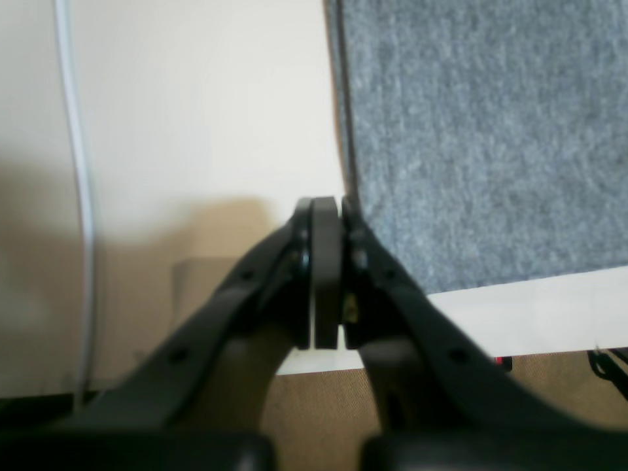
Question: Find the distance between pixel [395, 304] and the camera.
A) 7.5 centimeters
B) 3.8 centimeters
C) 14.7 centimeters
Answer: A)

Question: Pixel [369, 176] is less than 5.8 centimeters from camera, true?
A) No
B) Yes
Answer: A)

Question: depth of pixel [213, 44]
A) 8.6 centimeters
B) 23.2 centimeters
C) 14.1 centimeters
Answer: C)

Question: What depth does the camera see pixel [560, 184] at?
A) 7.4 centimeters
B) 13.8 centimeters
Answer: B)

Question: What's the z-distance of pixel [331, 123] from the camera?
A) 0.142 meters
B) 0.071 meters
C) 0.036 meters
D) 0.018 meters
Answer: A)

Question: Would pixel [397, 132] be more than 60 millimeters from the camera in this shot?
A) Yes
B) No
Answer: A)

